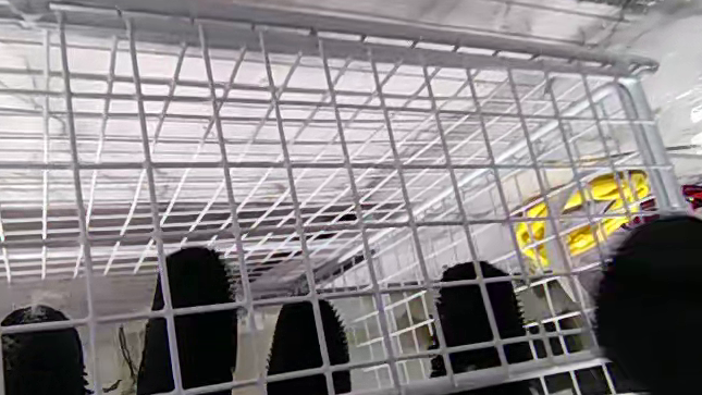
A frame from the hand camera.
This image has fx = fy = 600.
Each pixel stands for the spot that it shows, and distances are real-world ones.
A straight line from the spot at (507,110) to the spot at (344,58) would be 9.1 cm long.
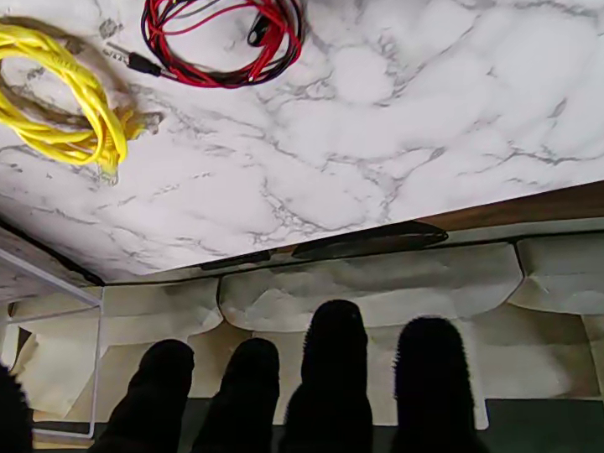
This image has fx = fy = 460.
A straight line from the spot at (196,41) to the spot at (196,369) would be 61.3 cm long.
